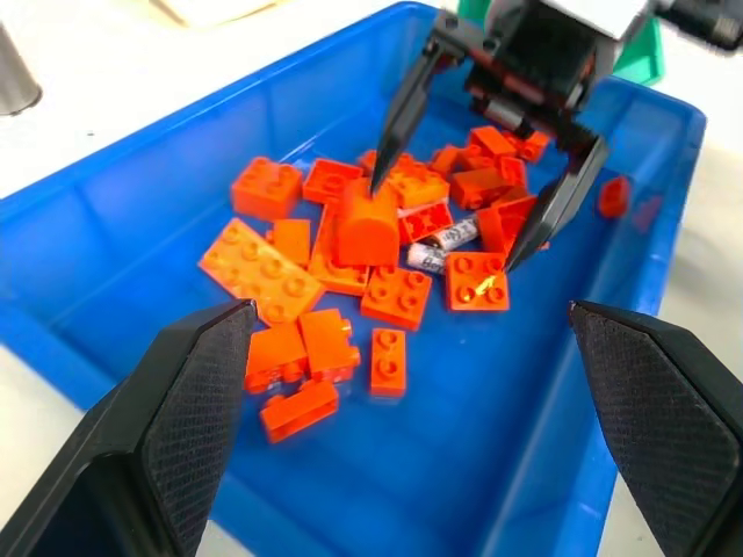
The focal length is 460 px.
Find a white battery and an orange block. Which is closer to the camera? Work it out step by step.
White battery: at (424, 258), depth ≈ 24.2 cm
Orange block: at (246, 266), depth ≈ 21.8 cm
Comparison: 21.8 < 24.2
Answer: orange block
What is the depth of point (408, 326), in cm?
22.3
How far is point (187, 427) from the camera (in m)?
0.067
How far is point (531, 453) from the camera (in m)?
0.188
